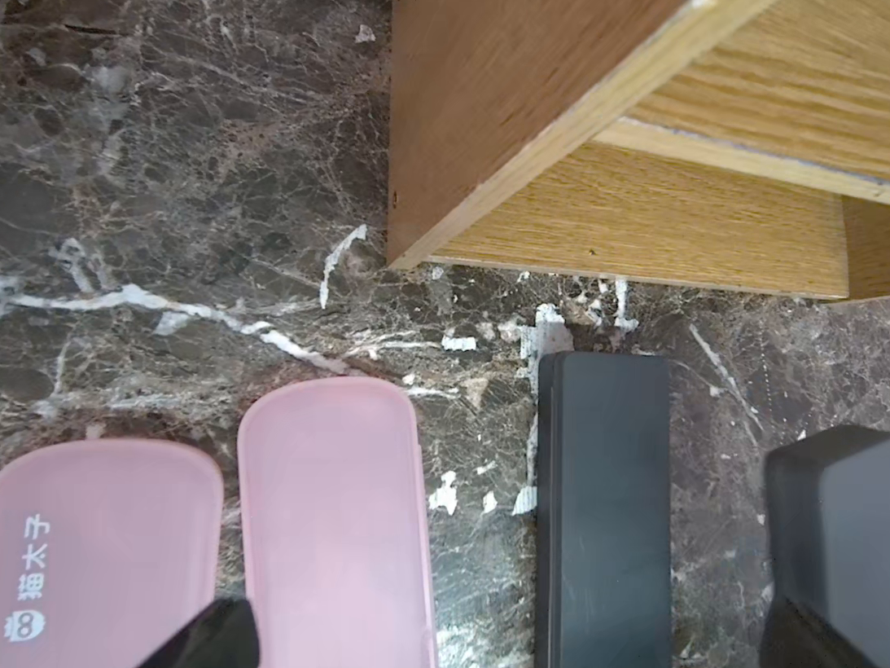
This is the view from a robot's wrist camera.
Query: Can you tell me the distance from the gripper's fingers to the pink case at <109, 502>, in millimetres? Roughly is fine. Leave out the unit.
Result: 173
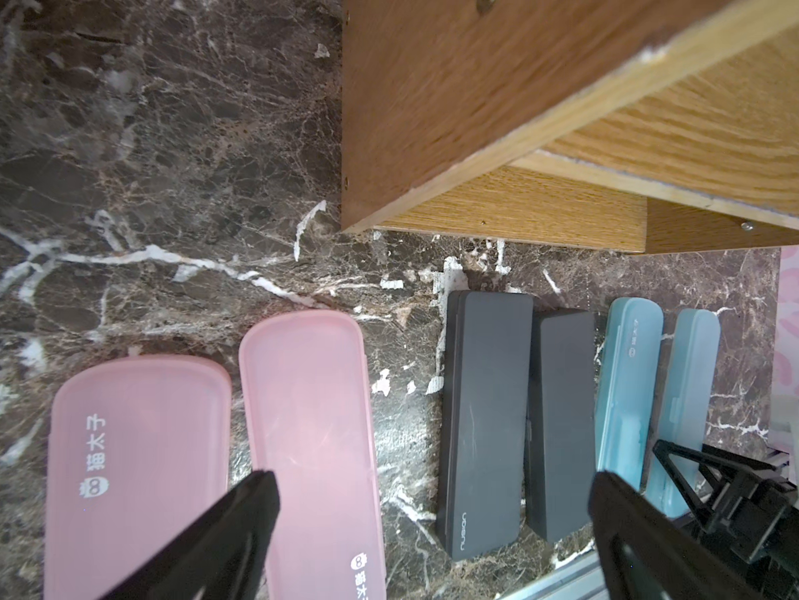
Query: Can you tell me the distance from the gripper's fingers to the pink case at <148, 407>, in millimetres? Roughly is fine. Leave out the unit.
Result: 164
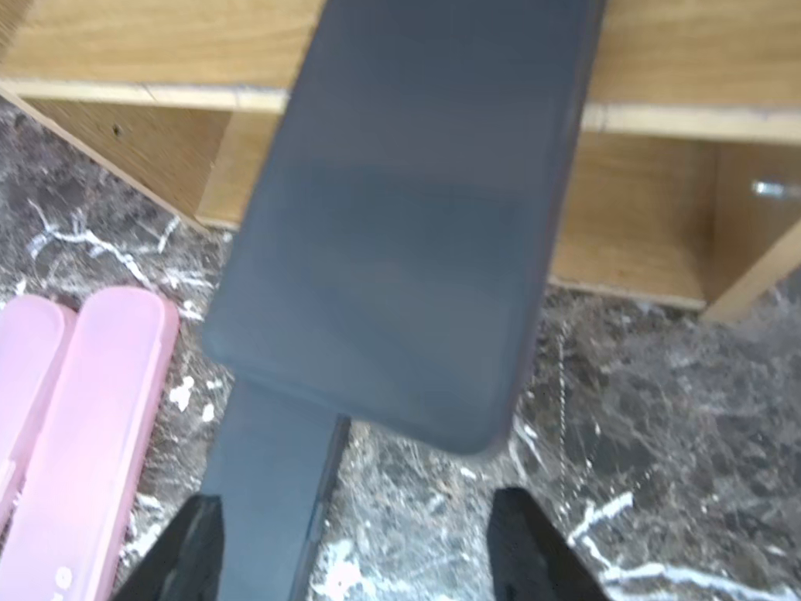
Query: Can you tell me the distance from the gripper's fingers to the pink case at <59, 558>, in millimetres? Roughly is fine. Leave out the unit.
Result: 299
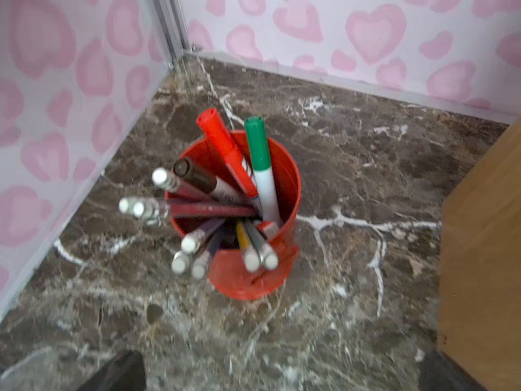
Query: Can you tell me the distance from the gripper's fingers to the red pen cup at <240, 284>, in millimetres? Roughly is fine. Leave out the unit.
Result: 150
